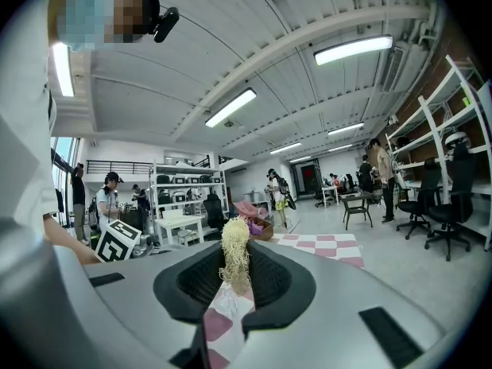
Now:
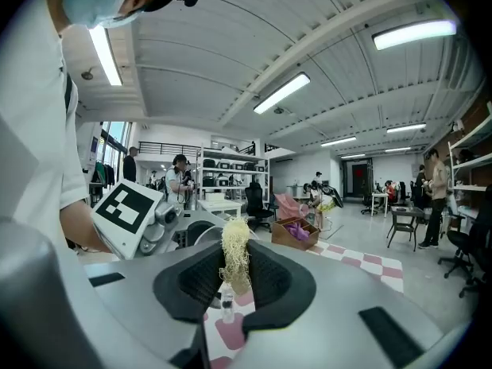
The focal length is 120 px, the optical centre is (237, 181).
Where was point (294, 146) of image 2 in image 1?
[246, 156]
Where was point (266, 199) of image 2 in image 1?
[226, 209]
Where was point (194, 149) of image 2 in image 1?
[146, 165]
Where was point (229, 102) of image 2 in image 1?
[181, 117]
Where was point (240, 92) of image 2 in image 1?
[192, 107]
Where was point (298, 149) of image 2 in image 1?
[250, 158]
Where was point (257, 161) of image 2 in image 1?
[213, 173]
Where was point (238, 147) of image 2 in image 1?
[193, 161]
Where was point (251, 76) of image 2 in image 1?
[203, 92]
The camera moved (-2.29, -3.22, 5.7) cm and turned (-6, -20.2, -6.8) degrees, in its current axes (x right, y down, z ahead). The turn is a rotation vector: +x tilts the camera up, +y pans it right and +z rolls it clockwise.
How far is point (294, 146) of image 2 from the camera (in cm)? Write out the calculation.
Same point in image 1: (246, 156)
Lens distortion: small
Without the rotation = (246, 156) rotated by (6, 20.2, 6.8) degrees = (297, 143)
Shift in x = 297 − 294 = 3 px, too small to triangulate
Estimated depth ≈ 460.0 cm
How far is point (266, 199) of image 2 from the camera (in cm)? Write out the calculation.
Same point in image 1: (226, 209)
Lens distortion: small
Without the rotation = (226, 209) rotated by (6, 20.2, 6.8) degrees = (266, 198)
Shift in y = 198 − 199 = -1 px, too small to triangulate
Estimated depth ≈ 352.6 cm
